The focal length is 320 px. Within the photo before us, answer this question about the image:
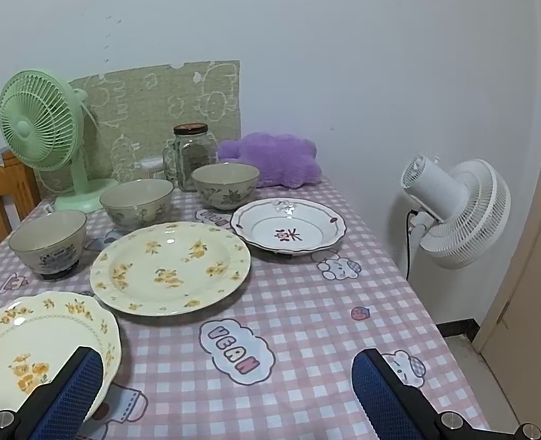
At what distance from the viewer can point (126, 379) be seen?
0.859ft

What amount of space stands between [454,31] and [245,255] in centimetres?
86.1

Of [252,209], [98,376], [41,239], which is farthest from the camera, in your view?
[252,209]

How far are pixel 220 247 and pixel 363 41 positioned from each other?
62.4 centimetres

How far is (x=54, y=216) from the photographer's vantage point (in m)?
0.433

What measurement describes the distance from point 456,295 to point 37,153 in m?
1.417

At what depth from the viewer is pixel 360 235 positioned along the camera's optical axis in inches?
21.12

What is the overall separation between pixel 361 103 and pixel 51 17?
2.601 ft

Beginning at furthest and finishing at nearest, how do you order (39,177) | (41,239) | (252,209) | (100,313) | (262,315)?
(39,177) → (252,209) → (41,239) → (262,315) → (100,313)

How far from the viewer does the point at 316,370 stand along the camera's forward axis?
0.290 meters

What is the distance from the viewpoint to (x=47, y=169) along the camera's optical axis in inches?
21.33

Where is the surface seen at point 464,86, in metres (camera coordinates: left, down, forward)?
(-0.572, -0.402, 0.763)

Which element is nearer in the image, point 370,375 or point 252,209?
point 370,375

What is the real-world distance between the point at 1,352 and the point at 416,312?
19.81 inches

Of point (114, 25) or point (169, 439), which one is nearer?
point (169, 439)

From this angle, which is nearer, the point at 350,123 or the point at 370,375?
the point at 370,375

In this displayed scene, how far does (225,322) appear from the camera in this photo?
345 mm

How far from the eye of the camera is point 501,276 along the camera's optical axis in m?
1.106

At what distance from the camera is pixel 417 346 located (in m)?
0.315

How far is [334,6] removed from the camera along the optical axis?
0.644 metres

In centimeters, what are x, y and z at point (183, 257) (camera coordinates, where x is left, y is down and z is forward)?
(12.3, 5.2, 44.4)

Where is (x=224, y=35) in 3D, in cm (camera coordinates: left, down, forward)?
(8.8, -42.4, 64.7)

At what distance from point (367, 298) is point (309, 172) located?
1.238 feet
